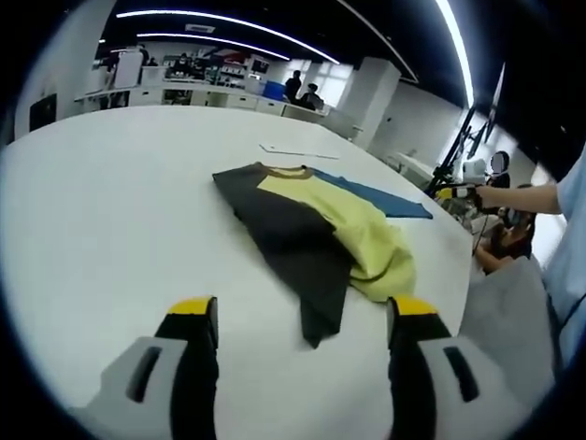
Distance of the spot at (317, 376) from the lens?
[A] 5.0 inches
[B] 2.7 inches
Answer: A
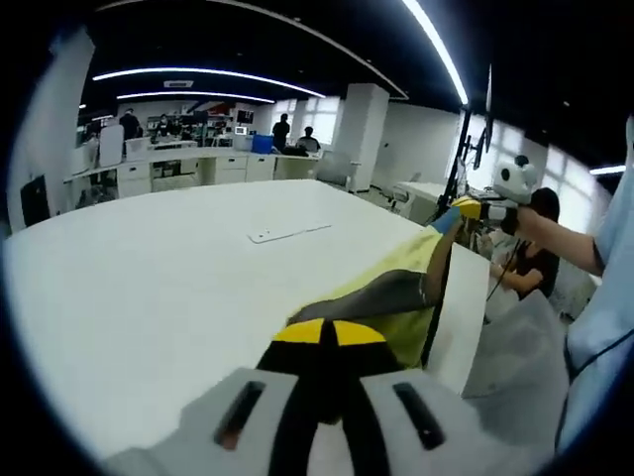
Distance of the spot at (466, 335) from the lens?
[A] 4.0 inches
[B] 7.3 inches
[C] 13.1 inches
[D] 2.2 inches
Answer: C
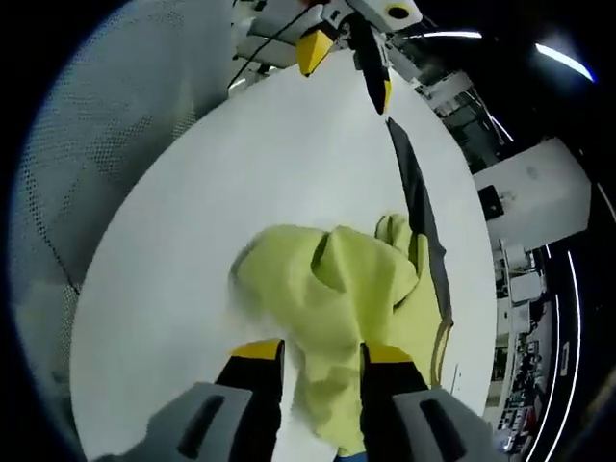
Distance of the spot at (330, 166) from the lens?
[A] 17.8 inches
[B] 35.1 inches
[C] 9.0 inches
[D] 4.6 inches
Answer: C
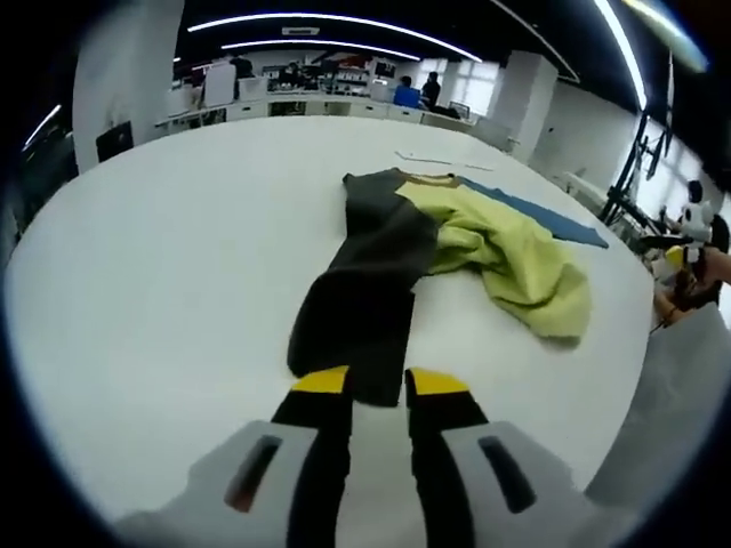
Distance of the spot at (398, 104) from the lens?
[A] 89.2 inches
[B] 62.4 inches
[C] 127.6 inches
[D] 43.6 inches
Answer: A
